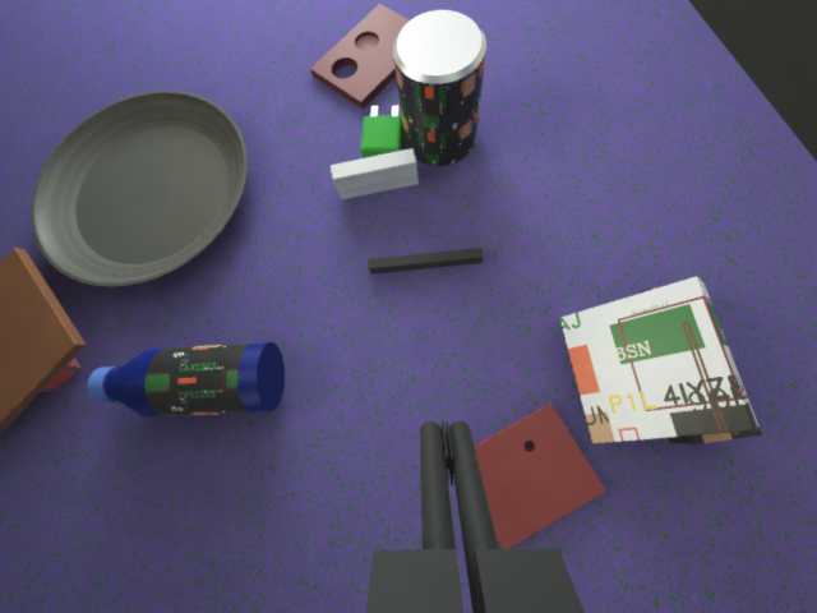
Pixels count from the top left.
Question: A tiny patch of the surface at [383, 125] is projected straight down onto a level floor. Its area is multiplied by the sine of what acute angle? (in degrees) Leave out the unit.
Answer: 90

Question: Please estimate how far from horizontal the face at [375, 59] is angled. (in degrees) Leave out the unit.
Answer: 0

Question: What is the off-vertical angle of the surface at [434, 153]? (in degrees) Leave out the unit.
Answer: 0

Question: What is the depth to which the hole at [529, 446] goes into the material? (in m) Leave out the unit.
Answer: 0.009

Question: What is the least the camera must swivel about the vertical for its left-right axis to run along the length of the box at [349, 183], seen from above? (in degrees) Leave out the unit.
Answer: 10

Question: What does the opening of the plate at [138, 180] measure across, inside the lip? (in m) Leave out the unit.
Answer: 0.221

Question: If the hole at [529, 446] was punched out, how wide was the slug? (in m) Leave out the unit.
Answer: 0.009

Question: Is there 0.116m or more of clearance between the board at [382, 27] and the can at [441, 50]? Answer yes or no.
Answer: no

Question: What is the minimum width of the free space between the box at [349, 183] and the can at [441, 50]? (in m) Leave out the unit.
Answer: 0.009

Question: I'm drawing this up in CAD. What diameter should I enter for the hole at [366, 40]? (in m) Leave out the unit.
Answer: 0.028

